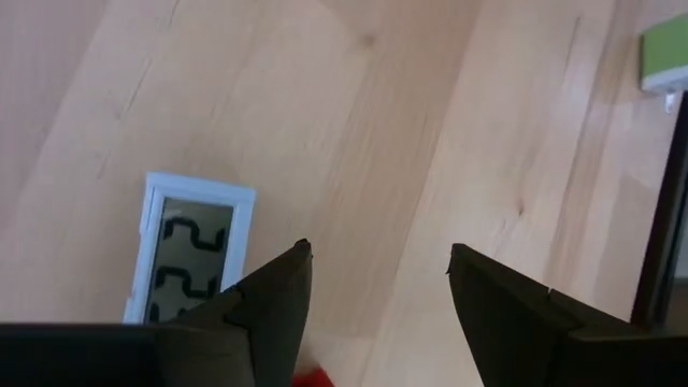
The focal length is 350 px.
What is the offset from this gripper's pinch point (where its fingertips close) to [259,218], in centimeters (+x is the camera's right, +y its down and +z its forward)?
(-4.5, -1.0, 2.9)

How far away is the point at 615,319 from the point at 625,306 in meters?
0.222

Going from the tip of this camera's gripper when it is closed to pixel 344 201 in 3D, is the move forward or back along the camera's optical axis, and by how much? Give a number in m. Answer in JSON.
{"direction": "forward", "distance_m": 0.042}

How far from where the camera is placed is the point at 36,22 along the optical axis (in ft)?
0.365

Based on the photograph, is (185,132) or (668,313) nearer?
(185,132)

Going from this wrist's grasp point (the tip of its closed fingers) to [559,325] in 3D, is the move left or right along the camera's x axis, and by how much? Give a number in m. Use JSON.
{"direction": "right", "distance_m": 0.026}

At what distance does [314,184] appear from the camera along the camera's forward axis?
14.6 centimetres

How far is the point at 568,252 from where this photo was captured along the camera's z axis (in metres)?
0.207

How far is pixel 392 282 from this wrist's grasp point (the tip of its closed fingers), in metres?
0.057

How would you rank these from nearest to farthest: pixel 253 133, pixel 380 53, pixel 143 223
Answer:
1. pixel 143 223
2. pixel 253 133
3. pixel 380 53

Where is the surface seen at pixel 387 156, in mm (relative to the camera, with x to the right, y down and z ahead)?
(18, -19, 160)

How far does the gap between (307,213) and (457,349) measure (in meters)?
0.106

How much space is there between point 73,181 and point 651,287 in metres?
0.333

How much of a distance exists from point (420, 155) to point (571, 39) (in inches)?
5.12

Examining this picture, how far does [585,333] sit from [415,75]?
0.135 meters

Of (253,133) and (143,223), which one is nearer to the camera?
(143,223)

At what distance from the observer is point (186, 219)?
115 mm

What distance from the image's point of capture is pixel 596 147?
21.6 centimetres

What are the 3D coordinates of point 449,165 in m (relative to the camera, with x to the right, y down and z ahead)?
(0.051, -0.016, 0.173)

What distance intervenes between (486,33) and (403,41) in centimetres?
5.2

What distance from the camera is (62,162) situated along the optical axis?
114mm

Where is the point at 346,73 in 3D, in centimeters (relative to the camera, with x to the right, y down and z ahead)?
(0.0, -5.4, 15.2)

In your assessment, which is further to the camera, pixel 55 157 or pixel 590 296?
pixel 590 296

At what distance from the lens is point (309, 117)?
145mm

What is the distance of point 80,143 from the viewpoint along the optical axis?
116 mm

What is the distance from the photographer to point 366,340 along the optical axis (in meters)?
0.156

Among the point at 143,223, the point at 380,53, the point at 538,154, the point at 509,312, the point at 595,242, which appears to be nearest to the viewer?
the point at 509,312
